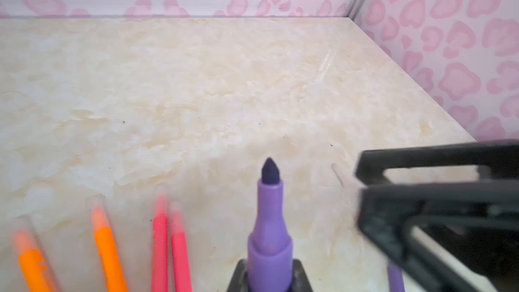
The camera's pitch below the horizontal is 52 degrees.
